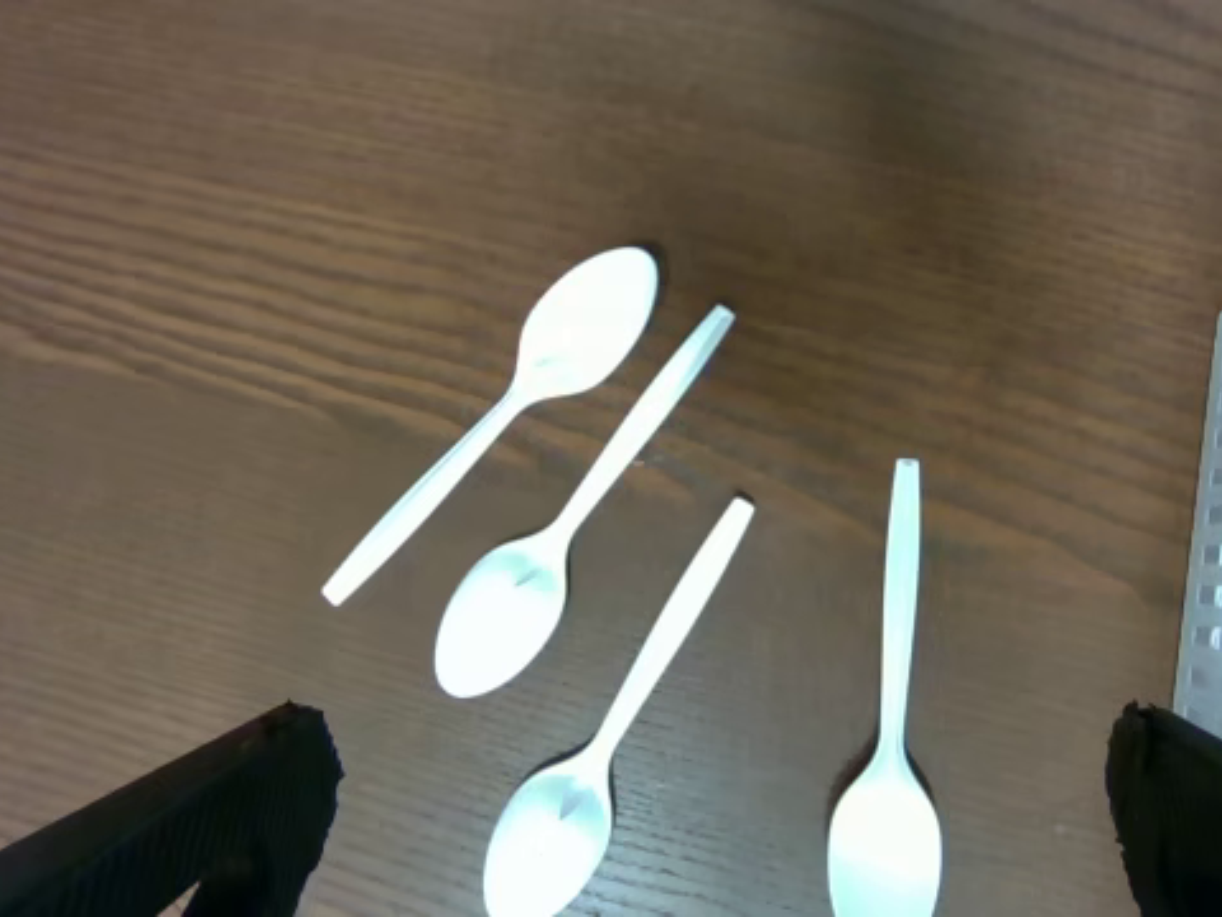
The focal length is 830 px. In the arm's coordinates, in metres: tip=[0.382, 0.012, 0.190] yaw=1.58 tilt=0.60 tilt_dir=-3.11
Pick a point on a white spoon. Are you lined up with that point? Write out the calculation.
White spoon: pixel (505, 610)
Going straight down, the gripper lands at: (714, 635)
Error right in the picture ≈ -0.074 m
Error up in the picture ≈ 0.009 m
Picture right, in the arm's axes = (cos(yaw), sin(yaw)) = (cos(1.58), sin(1.58)) = (-0.009, 1.000)
Picture up, in the arm's axes = (-sin(yaw), cos(yaw)) = (-1.000, -0.009)
Move = error right * picture right + error up * picture up = -0.074 * (-0.009, 1.000) + 0.009 * (-1.000, -0.009) = (-0.008, -0.074) m
New position = tip + move = (0.382, 0.012) + (-0.008, -0.074) = (0.374, -0.062) m
Length of the move = sqrt((-0.008)^2 + (-0.074)^2) = 0.074 m
Lined up (within 0.02 m)? 0.074 >= 0.02, so no
